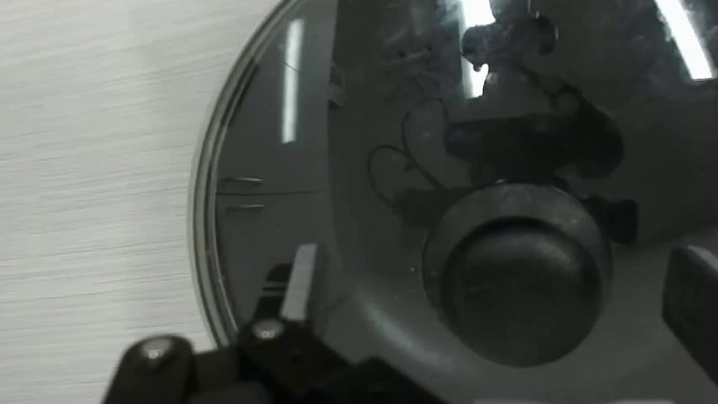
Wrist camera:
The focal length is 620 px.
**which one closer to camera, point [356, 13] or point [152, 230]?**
Point [356, 13]

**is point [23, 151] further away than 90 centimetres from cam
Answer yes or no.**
No

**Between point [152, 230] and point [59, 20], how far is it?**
13.4 centimetres

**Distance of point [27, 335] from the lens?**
42.7 centimetres

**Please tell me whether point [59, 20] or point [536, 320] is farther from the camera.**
Point [59, 20]

